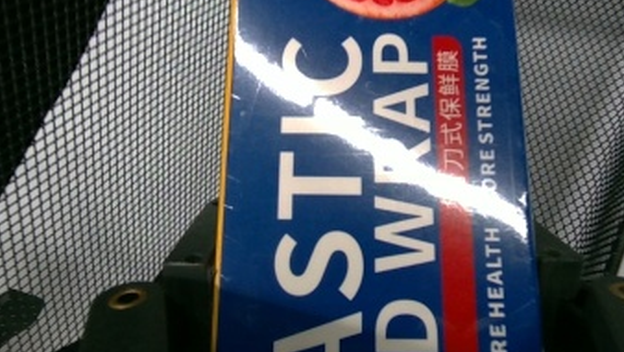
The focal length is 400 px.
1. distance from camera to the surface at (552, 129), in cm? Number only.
19.6
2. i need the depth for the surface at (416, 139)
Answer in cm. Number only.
6.3
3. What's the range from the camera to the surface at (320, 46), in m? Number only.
0.067
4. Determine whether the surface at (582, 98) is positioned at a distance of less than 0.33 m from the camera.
yes
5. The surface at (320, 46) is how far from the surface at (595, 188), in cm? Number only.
17.6
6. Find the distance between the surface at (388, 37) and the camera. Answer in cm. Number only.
6.6
